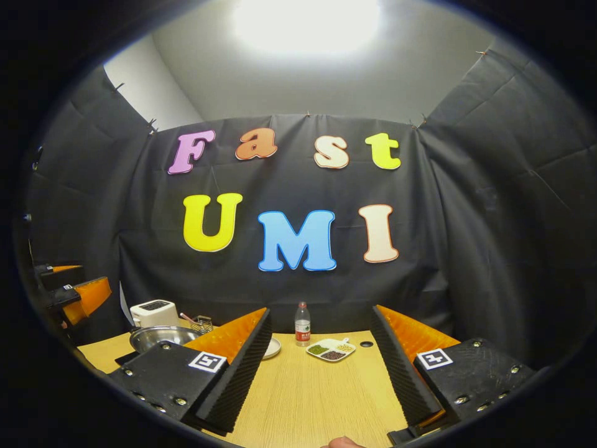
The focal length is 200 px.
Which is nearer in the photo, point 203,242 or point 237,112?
point 203,242

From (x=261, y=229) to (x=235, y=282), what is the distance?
0.304m

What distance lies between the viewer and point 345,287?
2.648 feet

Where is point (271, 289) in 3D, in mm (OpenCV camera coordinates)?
(-123, 325, 828)

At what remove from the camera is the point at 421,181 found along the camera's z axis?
0.884m

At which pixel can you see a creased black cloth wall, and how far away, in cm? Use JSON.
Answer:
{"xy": [479, 205], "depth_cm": 54.8}

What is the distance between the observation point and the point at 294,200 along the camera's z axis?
3.029ft

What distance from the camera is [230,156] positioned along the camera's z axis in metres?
1.020

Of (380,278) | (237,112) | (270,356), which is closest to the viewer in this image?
(270,356)

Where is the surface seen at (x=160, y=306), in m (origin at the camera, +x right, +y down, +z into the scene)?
(-0.569, 0.366, 0.598)

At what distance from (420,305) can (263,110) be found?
2897 mm

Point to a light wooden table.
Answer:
(316, 391)

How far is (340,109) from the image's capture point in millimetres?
2204

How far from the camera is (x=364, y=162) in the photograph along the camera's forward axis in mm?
969

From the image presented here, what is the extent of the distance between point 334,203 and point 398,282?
0.510 meters

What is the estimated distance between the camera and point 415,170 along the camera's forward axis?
0.929m

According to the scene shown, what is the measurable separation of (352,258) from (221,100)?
265.1 centimetres

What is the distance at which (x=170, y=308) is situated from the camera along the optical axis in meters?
0.621

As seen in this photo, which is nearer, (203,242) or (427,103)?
(203,242)
